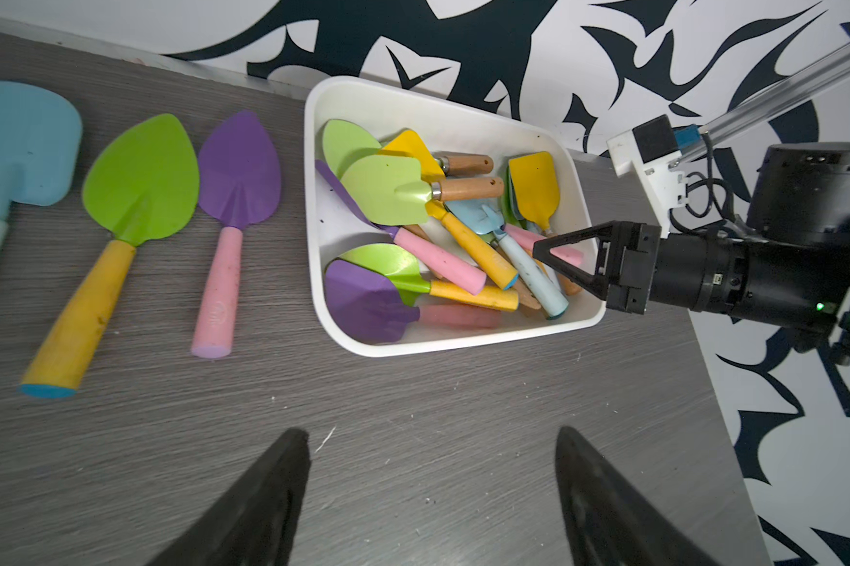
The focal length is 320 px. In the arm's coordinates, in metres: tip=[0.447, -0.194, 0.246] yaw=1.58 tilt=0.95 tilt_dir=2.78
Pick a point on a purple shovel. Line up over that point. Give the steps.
Purple shovel: pixel (238, 161)
Where the gripper would land: (304, 422)
Offset right in the image ≈ -0.090 m
Offset up in the image ≈ 0.211 m
Image right, in the arm's axes = (cos(yaw), sin(yaw)) = (cos(1.58), sin(1.58)) = (-0.009, 1.000)
Image up, in the arm's axes = (-sin(yaw), cos(yaw)) = (-1.000, -0.009)
Move = offset right × image right + offset up × image up = -0.090 × (-0.009, 1.000) + 0.211 × (-1.000, -0.009) = (-0.210, -0.092) m
Target = tip + move = (0.447, -0.194) + (-0.210, -0.092) = (0.237, -0.286) m
Distance to move = √((-0.210)² + (-0.092)²) = 0.229 m
Lined up to begin with (within 0.02 m)? 0.229 ≥ 0.02, so no
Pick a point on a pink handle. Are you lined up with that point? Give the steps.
Pink handle: pixel (213, 339)
Where the gripper would land: (304, 422)
Offset right in the image ≈ -0.077 m
Offset up in the image ≈ 0.053 m
Image right, in the arm's axes = (cos(yaw), sin(yaw)) = (cos(1.58), sin(1.58)) = (-0.009, 1.000)
Image up, in the arm's axes = (-sin(yaw), cos(yaw)) = (-1.000, -0.009)
Move = offset right × image right + offset up × image up = -0.077 × (-0.009, 1.000) + 0.053 × (-1.000, -0.009) = (-0.052, -0.077) m
Target = tip + move = (0.447, -0.194) + (-0.052, -0.077) = (0.395, -0.271) m
Distance to move = √((-0.052)² + (-0.077)²) = 0.093 m
Lined up (within 0.02 m)? 0.093 ≥ 0.02, so no
